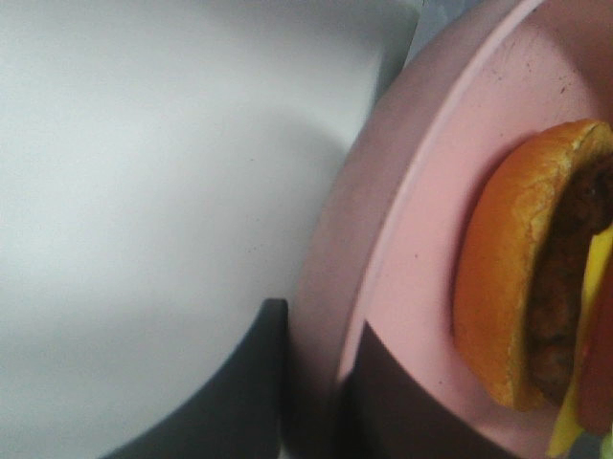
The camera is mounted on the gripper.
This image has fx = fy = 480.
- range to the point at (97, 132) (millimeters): 196
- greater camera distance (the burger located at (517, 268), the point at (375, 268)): burger located at (517, 268)
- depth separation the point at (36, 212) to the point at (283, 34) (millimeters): 74
